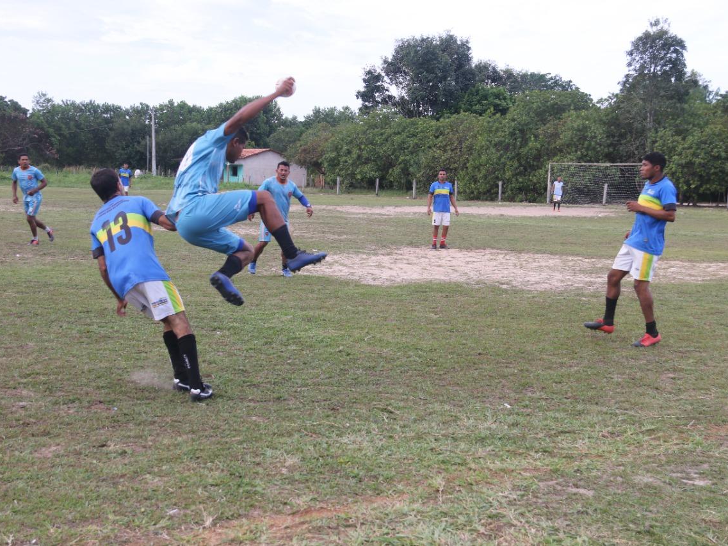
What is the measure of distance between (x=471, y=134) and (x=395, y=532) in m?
49.5

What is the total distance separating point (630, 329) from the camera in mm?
8281

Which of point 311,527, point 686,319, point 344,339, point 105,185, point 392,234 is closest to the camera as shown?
point 311,527

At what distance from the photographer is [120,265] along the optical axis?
17.6 feet

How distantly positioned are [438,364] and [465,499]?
288 cm

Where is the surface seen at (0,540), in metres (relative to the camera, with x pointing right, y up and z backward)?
(-1.69, -1.25, -3.24)

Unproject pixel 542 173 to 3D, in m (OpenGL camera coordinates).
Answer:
(11.82, 6.57, -45.37)

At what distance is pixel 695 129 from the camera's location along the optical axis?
4039 centimetres

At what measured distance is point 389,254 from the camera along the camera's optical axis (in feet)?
50.6

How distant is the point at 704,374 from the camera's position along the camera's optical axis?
6.36 metres

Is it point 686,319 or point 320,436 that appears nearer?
point 320,436

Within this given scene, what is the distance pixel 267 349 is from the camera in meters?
7.01

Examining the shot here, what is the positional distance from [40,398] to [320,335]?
3.04m

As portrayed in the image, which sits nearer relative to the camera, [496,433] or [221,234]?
[496,433]

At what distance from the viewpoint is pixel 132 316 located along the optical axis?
8323mm

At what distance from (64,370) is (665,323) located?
6.90 meters

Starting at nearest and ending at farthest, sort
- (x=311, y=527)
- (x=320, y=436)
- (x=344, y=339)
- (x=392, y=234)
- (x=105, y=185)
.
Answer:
(x=311, y=527), (x=320, y=436), (x=105, y=185), (x=344, y=339), (x=392, y=234)

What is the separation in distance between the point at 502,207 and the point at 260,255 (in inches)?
1057

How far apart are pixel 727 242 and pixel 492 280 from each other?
11.3 metres

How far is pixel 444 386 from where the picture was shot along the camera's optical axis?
586cm

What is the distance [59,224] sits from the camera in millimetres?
20581

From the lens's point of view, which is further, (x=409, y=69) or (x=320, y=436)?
(x=409, y=69)

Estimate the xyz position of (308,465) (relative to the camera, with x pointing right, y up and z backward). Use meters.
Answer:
(-0.33, -1.16, -4.15)
